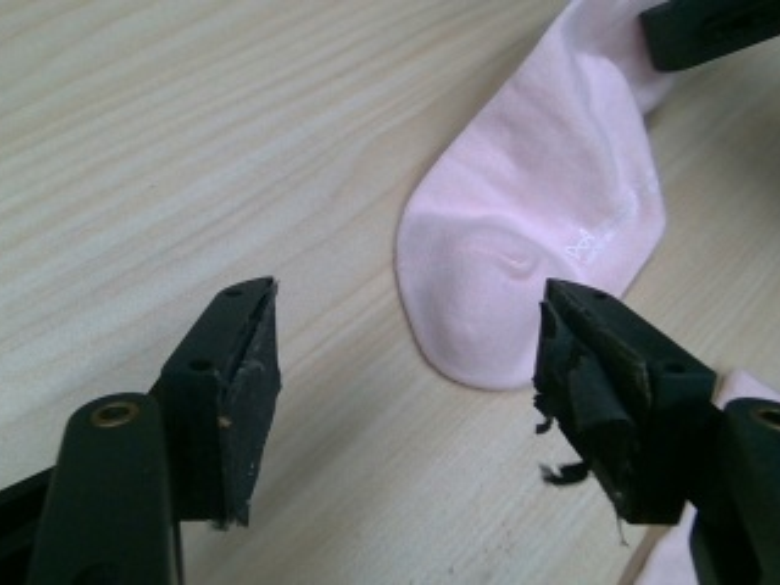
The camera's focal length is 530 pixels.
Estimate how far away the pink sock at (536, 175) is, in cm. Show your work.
Actual size ≈ 8.1 cm
Edge pixels: (470, 120), (642, 264)
Size in pixels = √((642 − 470)² + (264 − 120)²) = 224 px
Depth = focal length × actual size ÷ size in pixels = 530 × 8.1 ÷ 224 = 19.2 cm
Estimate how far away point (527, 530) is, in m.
0.149
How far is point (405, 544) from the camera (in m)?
0.140
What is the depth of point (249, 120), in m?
0.180
